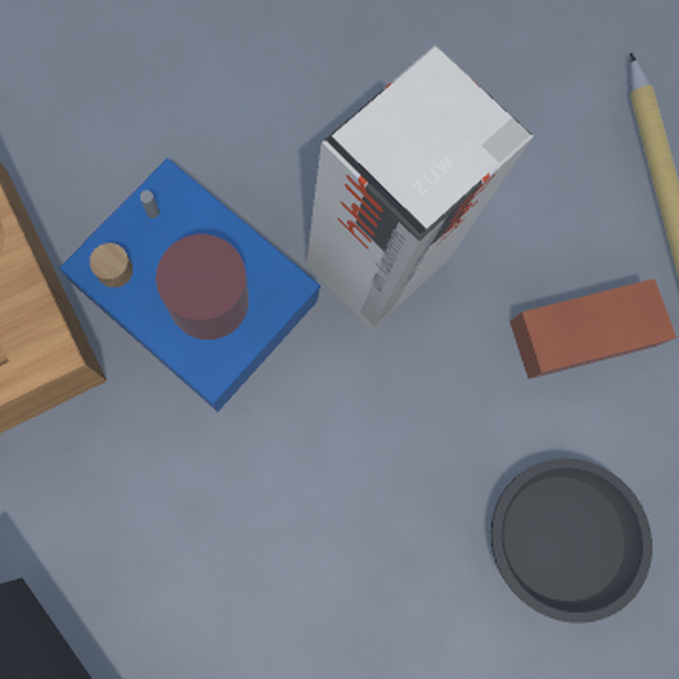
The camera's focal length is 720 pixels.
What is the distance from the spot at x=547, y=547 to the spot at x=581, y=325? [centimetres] 8.3
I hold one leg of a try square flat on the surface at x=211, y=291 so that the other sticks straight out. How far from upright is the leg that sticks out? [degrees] 0
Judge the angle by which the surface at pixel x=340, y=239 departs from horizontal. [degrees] 90
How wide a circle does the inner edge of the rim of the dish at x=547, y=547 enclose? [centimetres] 5.1
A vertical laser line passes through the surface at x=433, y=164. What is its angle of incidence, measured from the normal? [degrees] 0
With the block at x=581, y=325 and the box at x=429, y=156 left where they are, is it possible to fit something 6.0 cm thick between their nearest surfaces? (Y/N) N
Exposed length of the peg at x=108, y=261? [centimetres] 1.0
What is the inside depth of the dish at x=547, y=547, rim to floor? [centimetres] 0.8
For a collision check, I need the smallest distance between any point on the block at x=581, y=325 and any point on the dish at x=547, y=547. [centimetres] 3.2
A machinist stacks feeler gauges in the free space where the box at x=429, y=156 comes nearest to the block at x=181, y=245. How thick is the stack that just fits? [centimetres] 0.7
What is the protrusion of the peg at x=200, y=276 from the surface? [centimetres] 2.8
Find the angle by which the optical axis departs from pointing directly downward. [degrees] 14
